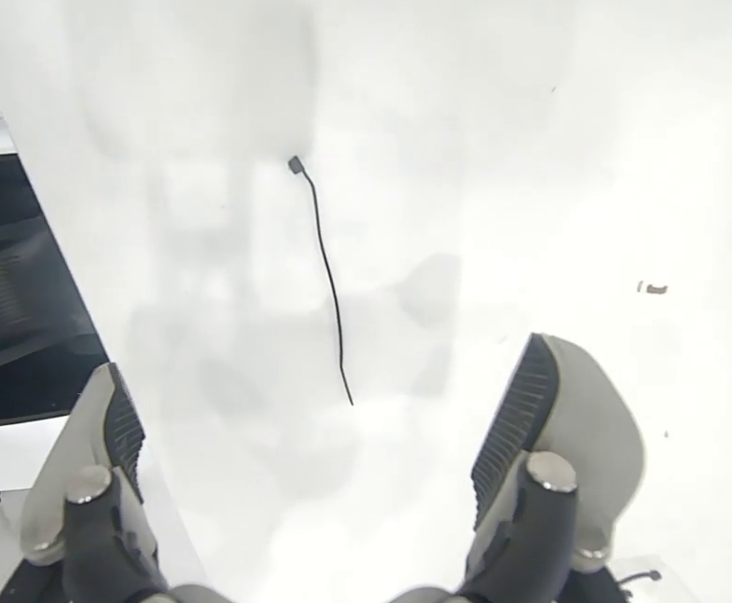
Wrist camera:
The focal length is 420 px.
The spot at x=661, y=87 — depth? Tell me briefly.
About 5.8 inches.
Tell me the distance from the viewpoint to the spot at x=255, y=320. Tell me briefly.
Roughly 6.0 inches from the viewpoint.
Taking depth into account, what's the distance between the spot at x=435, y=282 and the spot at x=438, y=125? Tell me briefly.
~2.1 inches
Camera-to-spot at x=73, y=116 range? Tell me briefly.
Somewhere near 4.7 inches.
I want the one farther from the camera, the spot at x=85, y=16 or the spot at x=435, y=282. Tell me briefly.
The spot at x=435, y=282.
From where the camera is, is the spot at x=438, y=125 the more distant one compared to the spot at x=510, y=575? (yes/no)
Yes.
